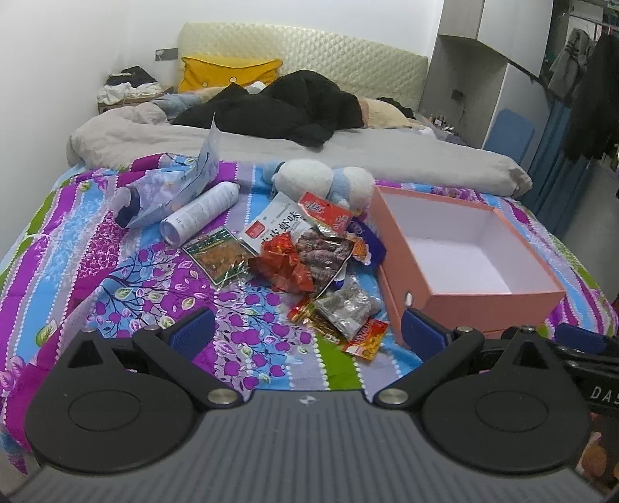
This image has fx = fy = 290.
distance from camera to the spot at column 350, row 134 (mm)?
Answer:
1060 millimetres
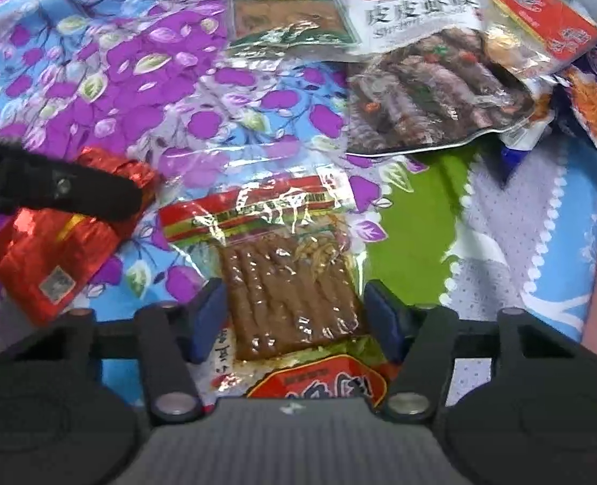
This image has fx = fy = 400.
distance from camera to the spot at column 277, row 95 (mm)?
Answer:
237 millimetres
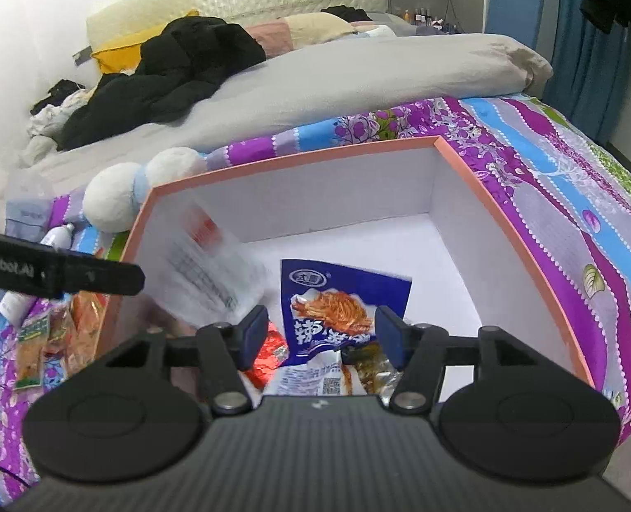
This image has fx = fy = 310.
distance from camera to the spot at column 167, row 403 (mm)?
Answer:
53 millimetres
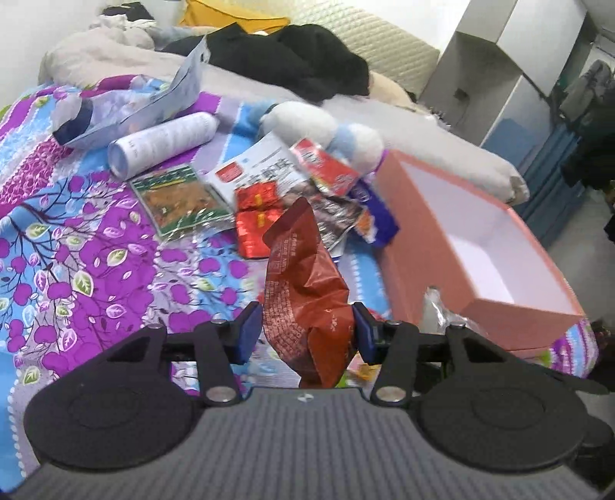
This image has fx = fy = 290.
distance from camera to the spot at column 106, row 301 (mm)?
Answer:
209 millimetres
